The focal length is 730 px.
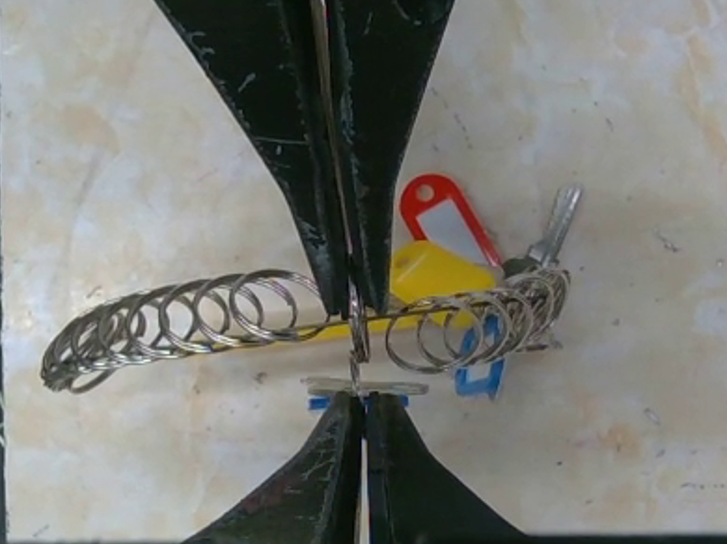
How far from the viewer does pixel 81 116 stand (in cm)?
25.4

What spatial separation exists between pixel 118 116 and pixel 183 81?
25mm

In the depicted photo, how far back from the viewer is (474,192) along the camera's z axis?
0.835ft

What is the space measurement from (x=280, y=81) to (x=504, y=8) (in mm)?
180

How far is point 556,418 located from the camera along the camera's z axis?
24.7cm

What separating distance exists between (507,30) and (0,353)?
0.212 m

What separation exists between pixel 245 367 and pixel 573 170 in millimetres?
133

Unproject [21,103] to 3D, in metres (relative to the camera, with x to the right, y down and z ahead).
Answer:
(-0.116, -0.057, 0.254)

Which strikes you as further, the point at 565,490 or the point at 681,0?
the point at 681,0

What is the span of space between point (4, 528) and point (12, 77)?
156 millimetres

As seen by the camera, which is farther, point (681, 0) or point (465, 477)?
point (681, 0)

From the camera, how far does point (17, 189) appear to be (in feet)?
0.822

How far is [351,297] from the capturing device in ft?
0.511

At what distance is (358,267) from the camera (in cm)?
14.8

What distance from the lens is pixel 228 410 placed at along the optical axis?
244mm

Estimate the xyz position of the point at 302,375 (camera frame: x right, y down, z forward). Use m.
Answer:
(-0.020, 0.035, 0.246)

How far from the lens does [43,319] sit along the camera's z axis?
246 mm

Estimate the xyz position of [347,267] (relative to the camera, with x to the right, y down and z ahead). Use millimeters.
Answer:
(-3, -1, 148)

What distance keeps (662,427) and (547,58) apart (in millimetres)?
136

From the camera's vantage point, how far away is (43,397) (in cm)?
24.3
